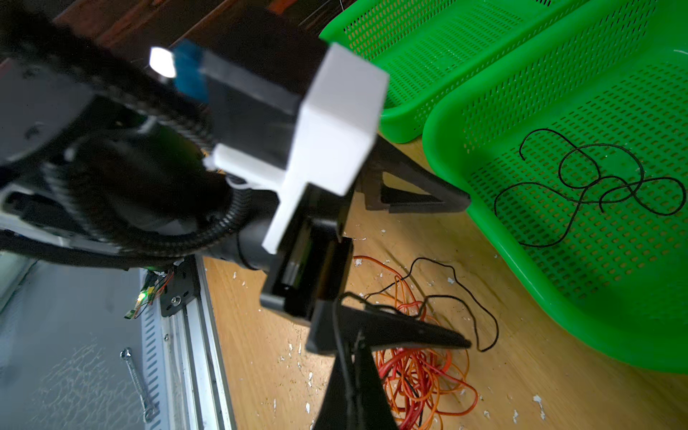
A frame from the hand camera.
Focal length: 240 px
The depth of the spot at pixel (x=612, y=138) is 280 millimetres.
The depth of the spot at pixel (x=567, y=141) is 281 millimetres.
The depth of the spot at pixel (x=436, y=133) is 261 millimetres.
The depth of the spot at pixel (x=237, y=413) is 307 millimetres.
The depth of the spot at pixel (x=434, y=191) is 157 millimetres.
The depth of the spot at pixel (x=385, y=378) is 241 millimetres.
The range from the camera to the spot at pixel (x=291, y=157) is 70 millimetres.
